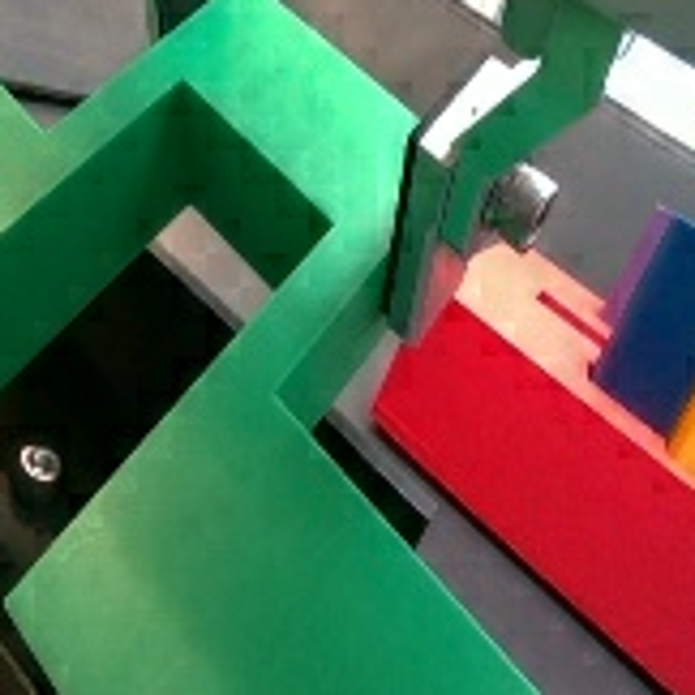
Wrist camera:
Looking at this photo, what's the depth of the point at (649,594)? Reply in plain English.
Seen from the camera, the point at (649,594) lies at a depth of 0.25 m.
Does the camera see the point at (478,45) from a shorter distance than the point at (216,521)? Answer yes or no.
No.
In this photo, does the point at (96,624) lie less than 0.04 m from the point the shot was taken from? Answer yes or no.
No.
